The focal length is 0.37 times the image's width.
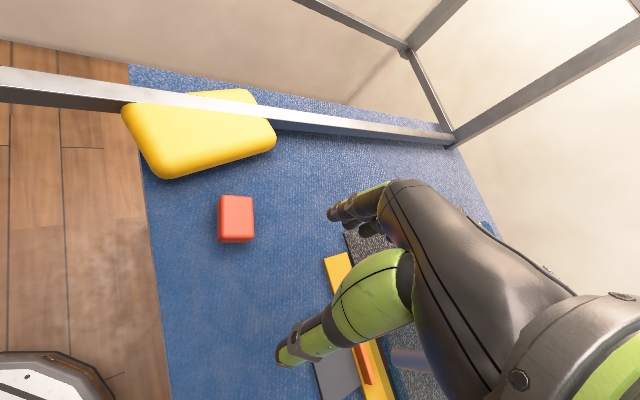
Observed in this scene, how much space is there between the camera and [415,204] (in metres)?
0.11

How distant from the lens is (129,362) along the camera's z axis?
800 millimetres

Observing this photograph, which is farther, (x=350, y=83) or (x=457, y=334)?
(x=350, y=83)

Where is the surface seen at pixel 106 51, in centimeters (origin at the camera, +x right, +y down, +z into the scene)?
(-92.2, -64.1, 108.8)

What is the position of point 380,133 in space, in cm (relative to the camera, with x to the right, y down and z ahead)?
(16.5, -18.1, 68.6)

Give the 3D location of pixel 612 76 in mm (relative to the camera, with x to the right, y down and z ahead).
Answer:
(1054, -445, 908)

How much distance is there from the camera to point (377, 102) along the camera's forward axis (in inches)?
68.06

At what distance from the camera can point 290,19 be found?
47.30 inches

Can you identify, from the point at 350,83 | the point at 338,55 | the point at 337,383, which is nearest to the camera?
the point at 337,383

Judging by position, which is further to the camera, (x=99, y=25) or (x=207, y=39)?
(x=207, y=39)

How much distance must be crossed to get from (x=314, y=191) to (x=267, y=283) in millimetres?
213

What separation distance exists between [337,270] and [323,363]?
150 mm

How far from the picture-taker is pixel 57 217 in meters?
0.84

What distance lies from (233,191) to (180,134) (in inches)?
4.65

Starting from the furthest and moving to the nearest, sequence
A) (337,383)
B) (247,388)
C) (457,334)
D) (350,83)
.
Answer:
1. (350,83)
2. (337,383)
3. (247,388)
4. (457,334)

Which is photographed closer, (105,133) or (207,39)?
(105,133)

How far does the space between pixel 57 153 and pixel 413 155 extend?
1247 millimetres

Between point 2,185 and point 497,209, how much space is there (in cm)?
191.6

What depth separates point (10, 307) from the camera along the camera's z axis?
2.335 feet

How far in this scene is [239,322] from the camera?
36.3cm

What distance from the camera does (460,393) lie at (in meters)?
0.06

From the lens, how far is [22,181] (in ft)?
2.70

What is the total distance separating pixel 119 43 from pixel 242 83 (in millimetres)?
570
